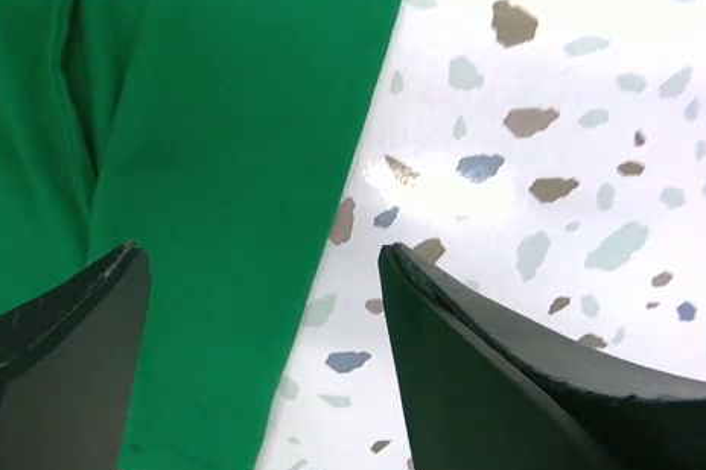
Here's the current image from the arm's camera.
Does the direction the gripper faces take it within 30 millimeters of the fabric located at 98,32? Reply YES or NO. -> NO.
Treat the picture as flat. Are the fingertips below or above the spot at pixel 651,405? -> Above.
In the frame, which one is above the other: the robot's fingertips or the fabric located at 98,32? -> The fabric located at 98,32.
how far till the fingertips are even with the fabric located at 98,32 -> Roughly 101 millimeters.
